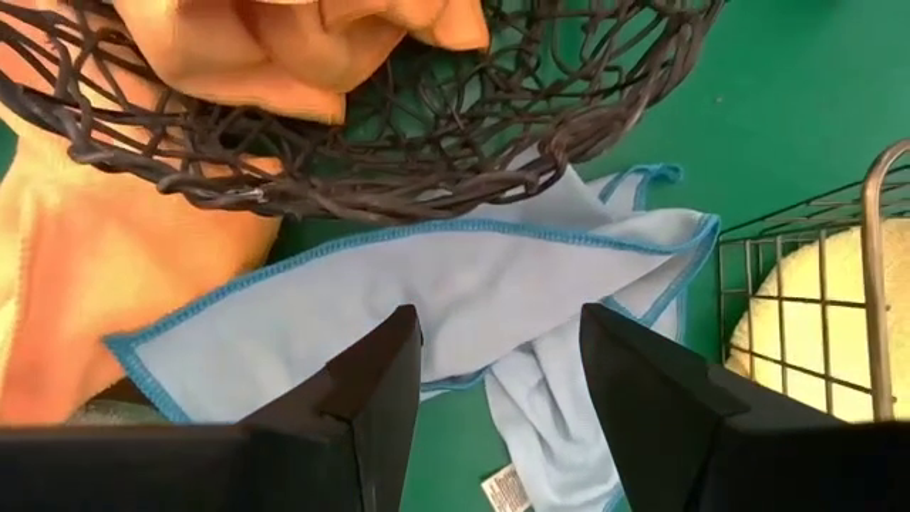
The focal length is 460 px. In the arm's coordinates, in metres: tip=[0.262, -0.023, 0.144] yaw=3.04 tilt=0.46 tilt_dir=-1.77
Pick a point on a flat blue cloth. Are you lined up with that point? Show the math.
Flat blue cloth: at (469, 290)
Spot straight below the gripper: (463, 315)
Gap right in the image: about 0.003 m
Gap up in the image: about 0.012 m
Image right, in the arm's axes = (cos(yaw), sin(yaw)) = (cos(3.04), sin(3.04)) = (-0.995, 0.101)
Image up, in the arm's axes = (-sin(yaw), cos(yaw)) = (-0.101, -0.995)
Move = gap right * image right + gap up * image up = 0.003 * (-0.995, 0.101) + 0.012 * (-0.101, -0.995) = (-0.004, -0.012) m
New position = tip + move = (0.262, -0.023) + (-0.004, -0.012) = (0.258, -0.035) m
Length of the move = sqrt((-0.004)^2 + (-0.012)^2) = 0.013 m
Lined up (within 0.02 m)? 0.013 < 0.02, so yes
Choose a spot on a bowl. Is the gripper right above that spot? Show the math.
Bowl: at (371, 135)
Spot straight below the gripper: (463, 315)
Gap right in the image: about -0.050 m
Gap up in the image: about 0.098 m
Image right, in the arm's axes = (cos(yaw), sin(yaw)) = (cos(3.04), sin(3.04)) = (-0.995, 0.101)
Image up, in the arm's axes = (-sin(yaw), cos(yaw)) = (-0.101, -0.995)
Move = gap right * image right + gap up * image up = -0.050 * (-0.995, 0.101) + 0.098 * (-0.101, -0.995) = (0.040, -0.103) m
New position = tip + move = (0.262, -0.023) + (0.040, -0.103) = (0.302, -0.126) m
Length of the move = sqrt(0.040^2 + (-0.103)^2) = 0.110 m
Lined up (within 0.02 m)? 0.110 >= 0.02, so no
